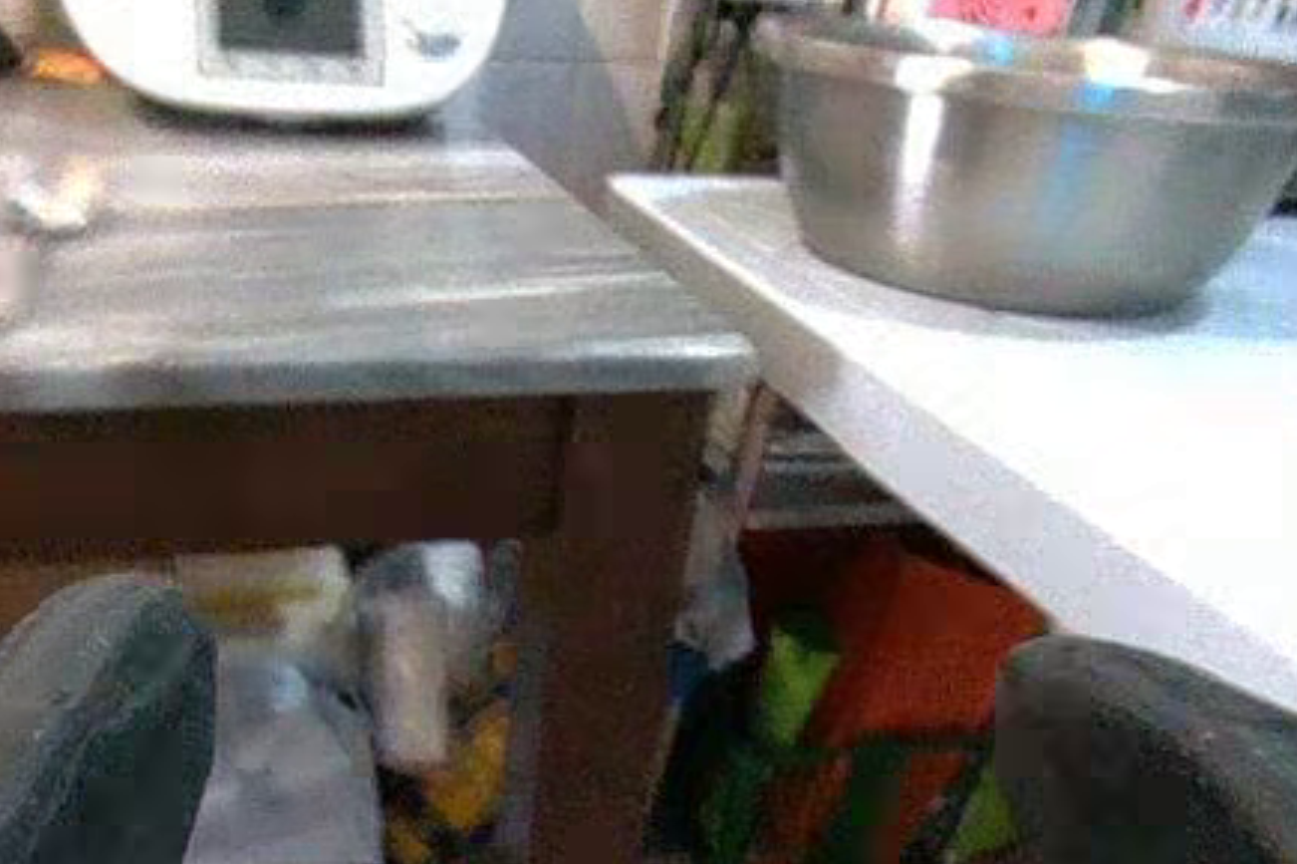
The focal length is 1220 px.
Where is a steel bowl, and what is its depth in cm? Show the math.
Pixel: (972, 165)
Edge pixels: (782, 147), (1276, 195)
Span in pixels = sqrt((1276 - 782)^2 + (195 - 147)^2) = 496 px
Physical span: about 22.3 cm
Distance = focal length * physical span / span in pixels = 1220 * 22.3 / 496 = 54.9 cm
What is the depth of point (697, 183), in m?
0.781
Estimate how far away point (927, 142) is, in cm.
53.4
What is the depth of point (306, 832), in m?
0.881
